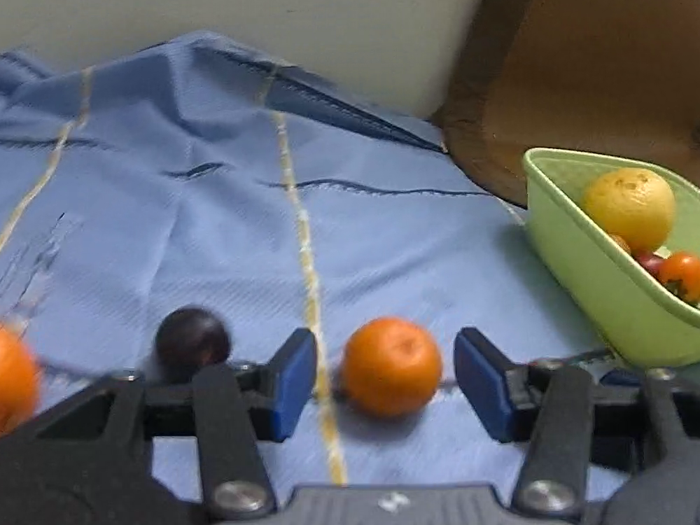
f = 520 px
Query: Please say whether the blue cloth at [185, 222] appears left or right of the small orange at [392, 365] in the photo.
Result: left
Query: In comparison to the basket at [605, 285], how is the dark plum placed relative to the camera: closer or farther?
Result: closer
Query: Pretend the robot grabs the small orange at [392, 365] and brings it to the basket at [605, 285]. Does the gripper carry it left or right in the frame?
Result: right
Query: Is the small orange at [392, 365] thinner than 2 centimeters across?
Result: No.
Query: With the basket at [605, 285] as reference, answer right or left: where is the dark plum in the image?
Result: left
